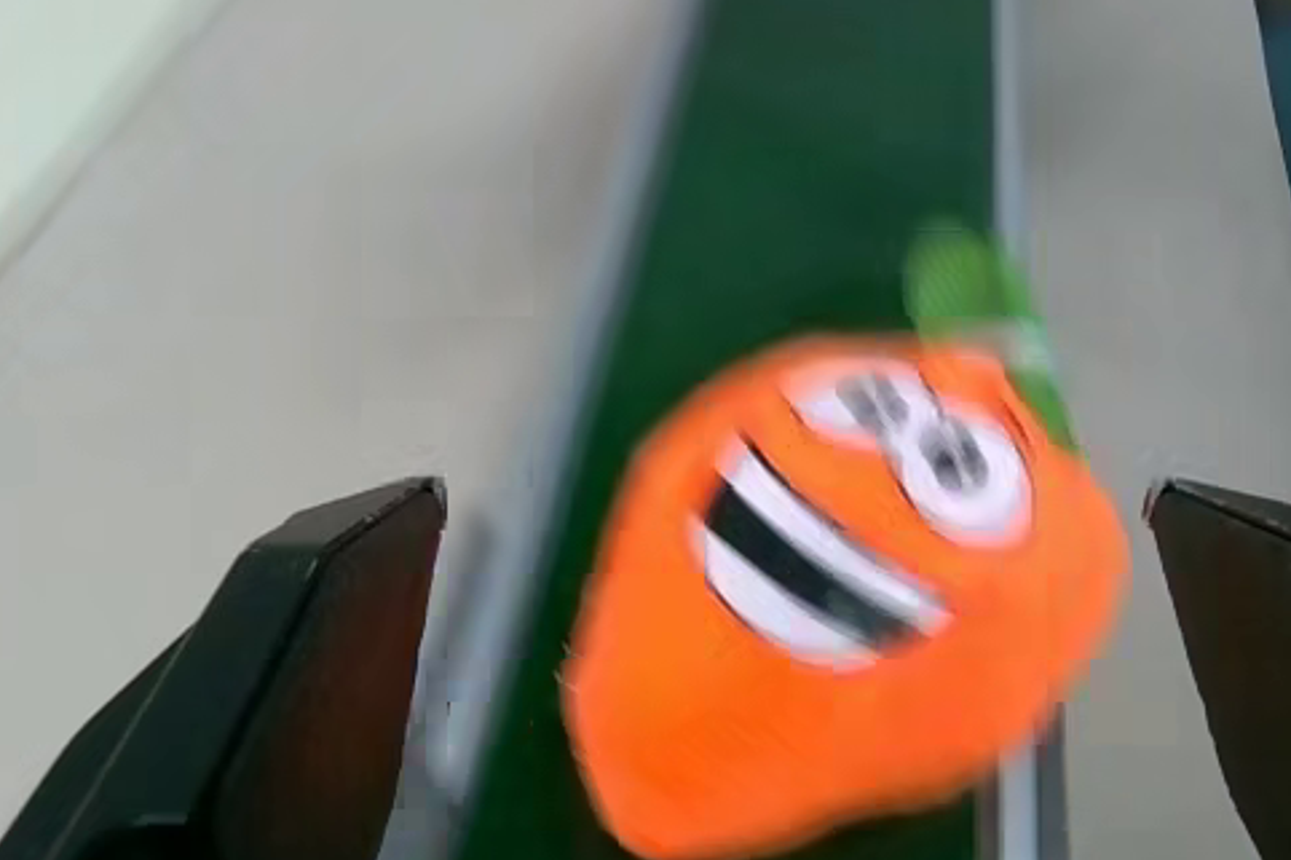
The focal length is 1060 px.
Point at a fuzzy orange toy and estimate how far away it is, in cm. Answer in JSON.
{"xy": [855, 585], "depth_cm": 12.6}
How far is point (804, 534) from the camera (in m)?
0.13
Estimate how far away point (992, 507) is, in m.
0.13
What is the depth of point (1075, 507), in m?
0.14
